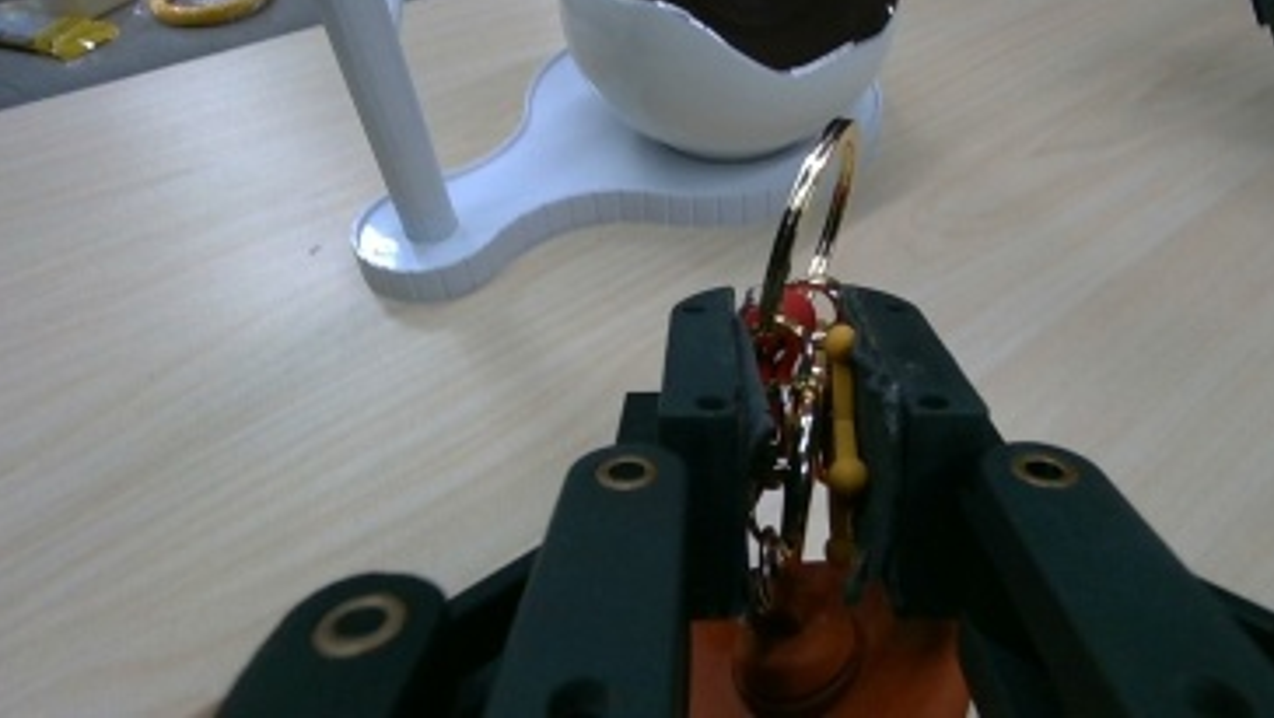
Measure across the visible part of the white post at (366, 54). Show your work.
True span: about 1.8 cm
Opposite edges: (342, 64), (397, 43)
Span in pixels = sqrt((397 - 342)^2 + (64 - 43)^2) = 59 px
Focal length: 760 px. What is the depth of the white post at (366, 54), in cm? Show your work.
Distance = focal length * true span / span in pixels = 760 * 1.8 / 59 = 23.2 cm
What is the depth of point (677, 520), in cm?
6.5
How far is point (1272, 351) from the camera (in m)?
0.270
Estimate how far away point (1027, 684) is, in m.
0.064
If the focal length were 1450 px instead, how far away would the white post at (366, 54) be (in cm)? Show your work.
Distance = focal length * true span / span in pixels = 1450 * 1.8 / 59 = 44.2 cm
